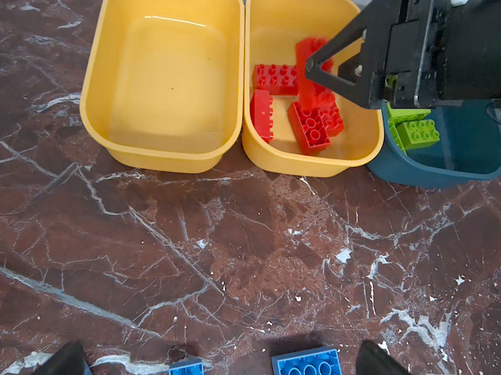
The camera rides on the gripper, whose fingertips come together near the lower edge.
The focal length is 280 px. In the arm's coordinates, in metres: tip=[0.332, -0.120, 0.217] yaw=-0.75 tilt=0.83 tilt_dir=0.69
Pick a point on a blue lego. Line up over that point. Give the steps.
Blue lego: at (186, 372)
Spot straight below the gripper: (187, 328)
Error right in the picture: about -0.001 m
Error up in the picture: about -0.036 m
Picture right, in the arm's axes = (cos(yaw), sin(yaw)) = (cos(-0.75), sin(-0.75)) = (0.732, -0.682)
Picture up, in the arm's axes = (-sin(yaw), cos(yaw)) = (0.682, 0.732)
Move = error right * picture right + error up * picture up = -0.001 * (0.732, -0.682) + (-0.036) * (0.682, 0.732) = (-0.025, -0.026) m
New position = tip + move = (0.332, -0.120) + (-0.025, -0.026) = (0.307, -0.146) m
Length of the move = sqrt((-0.025)^2 + (-0.026)^2) = 0.036 m
Lined up before moving (within 0.02 m)? 0.036 >= 0.02, so no
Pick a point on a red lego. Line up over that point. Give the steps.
Red lego: at (312, 138)
Spot straight below the gripper: (187, 328)
Error right in the picture: about 0.147 m
Error up in the picture: about 0.206 m
Picture right, in the arm's axes = (cos(yaw), sin(yaw)) = (cos(-0.75), sin(-0.75)) = (0.732, -0.682)
Picture up, in the arm's axes = (-sin(yaw), cos(yaw)) = (0.682, 0.732)
Move = error right * picture right + error up * picture up = 0.147 * (0.732, -0.682) + 0.206 * (0.682, 0.732) = (0.248, 0.051) m
New position = tip + move = (0.332, -0.120) + (0.248, 0.051) = (0.580, -0.069) m
Length of the move = sqrt(0.248^2 + 0.051^2) = 0.253 m
Lined up before moving (within 0.02 m)? 0.253 >= 0.02, so no
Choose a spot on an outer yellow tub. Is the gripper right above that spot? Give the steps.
Outer yellow tub: at (162, 91)
Spot straight below the gripper: (187, 328)
Error right in the picture: about -0.044 m
Error up in the picture: about 0.268 m
Picture right, in the arm's axes = (cos(yaw), sin(yaw)) = (cos(-0.75), sin(-0.75)) = (0.732, -0.682)
Picture up, in the arm's axes = (-sin(yaw), cos(yaw)) = (0.682, 0.732)
Move = error right * picture right + error up * picture up = -0.044 * (0.732, -0.682) + 0.268 * (0.682, 0.732) = (0.151, 0.226) m
New position = tip + move = (0.332, -0.120) + (0.151, 0.226) = (0.483, 0.106) m
Length of the move = sqrt(0.151^2 + 0.226^2) = 0.272 m
Lined up (within 0.02 m)? 0.272 >= 0.02, so no
